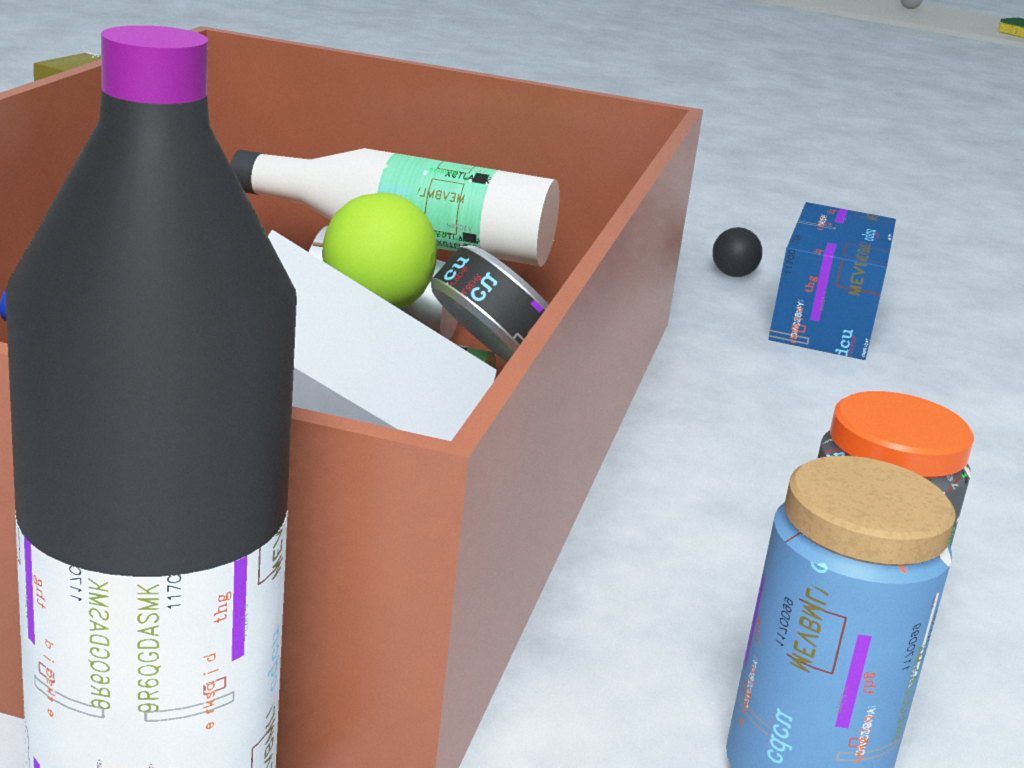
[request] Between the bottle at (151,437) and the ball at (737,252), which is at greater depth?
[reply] the ball
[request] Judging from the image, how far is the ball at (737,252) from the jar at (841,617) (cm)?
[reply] about 67.4 cm
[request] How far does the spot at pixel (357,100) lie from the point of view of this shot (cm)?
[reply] about 108.5 cm
